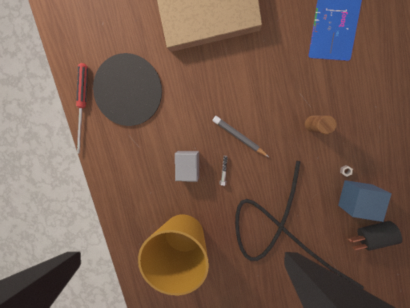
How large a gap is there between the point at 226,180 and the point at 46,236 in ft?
5.24

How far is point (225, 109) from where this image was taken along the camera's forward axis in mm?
331

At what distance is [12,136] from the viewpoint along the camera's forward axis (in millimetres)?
1372

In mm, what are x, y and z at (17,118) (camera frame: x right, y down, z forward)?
(-1101, -209, 1351)

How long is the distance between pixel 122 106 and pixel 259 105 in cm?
20.0

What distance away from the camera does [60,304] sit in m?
1.54

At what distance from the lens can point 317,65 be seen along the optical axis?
31.1cm

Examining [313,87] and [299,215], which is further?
[299,215]

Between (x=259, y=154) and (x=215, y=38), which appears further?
(x=259, y=154)

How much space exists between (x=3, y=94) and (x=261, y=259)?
5.482 feet

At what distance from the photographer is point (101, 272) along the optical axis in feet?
4.83

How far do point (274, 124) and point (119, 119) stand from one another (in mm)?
226

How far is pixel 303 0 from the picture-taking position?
30.0 centimetres

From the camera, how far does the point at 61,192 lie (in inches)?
55.26

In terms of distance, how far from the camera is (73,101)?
0.35 metres

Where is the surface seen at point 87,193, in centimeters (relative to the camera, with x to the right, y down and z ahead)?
(-70.7, 23.9, 139.0)

